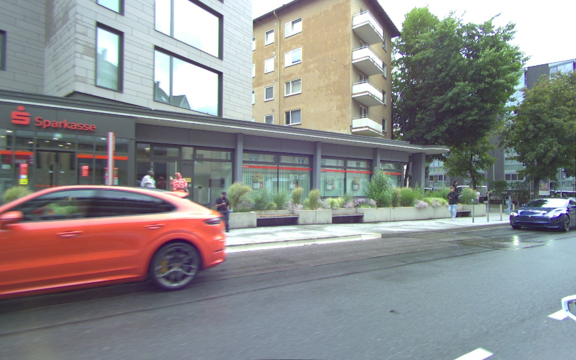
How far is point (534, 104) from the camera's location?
2370 cm

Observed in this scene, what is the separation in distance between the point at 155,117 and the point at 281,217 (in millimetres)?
7056

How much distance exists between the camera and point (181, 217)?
4.82 meters

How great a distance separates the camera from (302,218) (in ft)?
42.5

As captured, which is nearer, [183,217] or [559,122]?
[183,217]

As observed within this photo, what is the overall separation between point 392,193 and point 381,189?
890mm

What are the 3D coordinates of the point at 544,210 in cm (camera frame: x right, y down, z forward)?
(1109, 118, 1285)

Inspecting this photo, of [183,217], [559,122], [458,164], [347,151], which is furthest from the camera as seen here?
[458,164]

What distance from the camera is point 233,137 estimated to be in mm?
15748

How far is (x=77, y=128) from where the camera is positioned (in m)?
11.5

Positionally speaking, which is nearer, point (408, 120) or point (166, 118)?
point (166, 118)

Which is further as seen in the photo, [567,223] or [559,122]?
[559,122]

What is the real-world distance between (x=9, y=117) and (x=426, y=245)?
14.5 metres

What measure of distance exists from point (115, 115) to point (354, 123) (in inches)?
680

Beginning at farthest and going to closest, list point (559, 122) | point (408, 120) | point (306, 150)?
point (408, 120) > point (559, 122) > point (306, 150)

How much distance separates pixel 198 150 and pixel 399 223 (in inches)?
462

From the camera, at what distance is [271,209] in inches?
503

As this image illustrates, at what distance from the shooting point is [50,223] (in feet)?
13.1

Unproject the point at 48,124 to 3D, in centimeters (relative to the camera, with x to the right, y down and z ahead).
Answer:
(-905, -207, 1104)

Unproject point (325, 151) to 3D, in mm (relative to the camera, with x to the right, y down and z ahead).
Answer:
(2233, -1894, 18863)

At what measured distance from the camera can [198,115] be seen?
1481 cm

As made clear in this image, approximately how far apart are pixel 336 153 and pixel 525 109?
60.5 feet

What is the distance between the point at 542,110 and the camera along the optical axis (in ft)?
89.0
